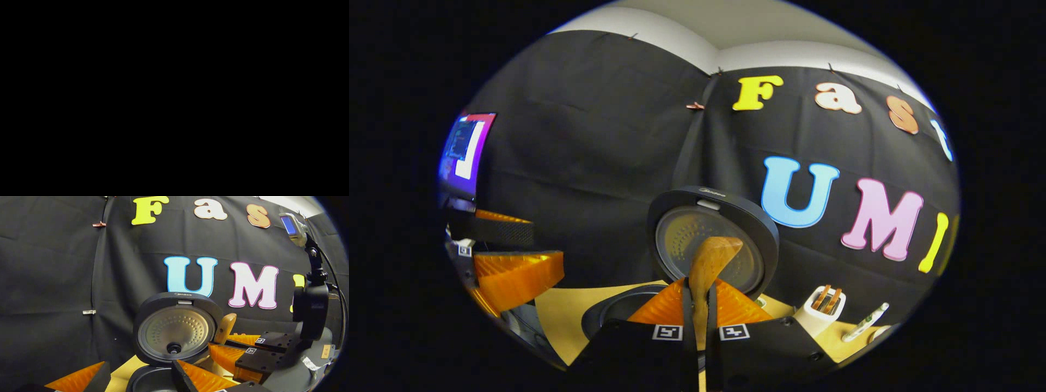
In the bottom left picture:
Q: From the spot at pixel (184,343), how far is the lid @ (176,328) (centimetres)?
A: 6.6 cm.
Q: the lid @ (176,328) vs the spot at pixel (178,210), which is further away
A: The spot at pixel (178,210).
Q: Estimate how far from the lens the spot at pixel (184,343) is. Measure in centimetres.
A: 38.5 cm.
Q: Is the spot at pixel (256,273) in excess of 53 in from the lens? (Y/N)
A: N.
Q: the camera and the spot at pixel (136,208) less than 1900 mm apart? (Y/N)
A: Y.
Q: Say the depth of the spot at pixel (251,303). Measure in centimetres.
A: 81.4 cm.
